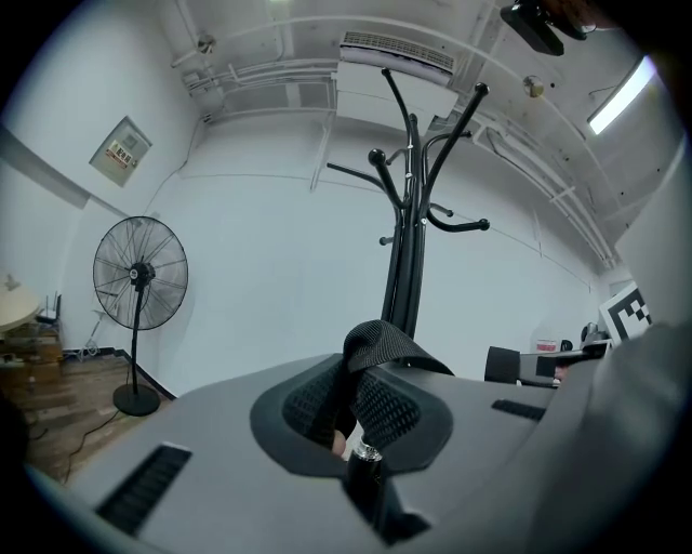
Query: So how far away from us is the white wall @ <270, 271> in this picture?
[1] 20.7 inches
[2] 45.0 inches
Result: 2
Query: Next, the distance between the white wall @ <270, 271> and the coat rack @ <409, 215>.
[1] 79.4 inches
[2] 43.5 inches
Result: 2
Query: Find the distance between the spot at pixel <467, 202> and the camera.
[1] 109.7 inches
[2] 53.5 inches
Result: 2
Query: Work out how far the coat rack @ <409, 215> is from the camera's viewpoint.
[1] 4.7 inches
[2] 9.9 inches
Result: 2
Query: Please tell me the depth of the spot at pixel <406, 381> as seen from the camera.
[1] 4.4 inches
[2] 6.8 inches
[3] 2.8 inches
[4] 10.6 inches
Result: 3
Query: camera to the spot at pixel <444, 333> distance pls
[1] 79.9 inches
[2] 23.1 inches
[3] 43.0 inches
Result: 3
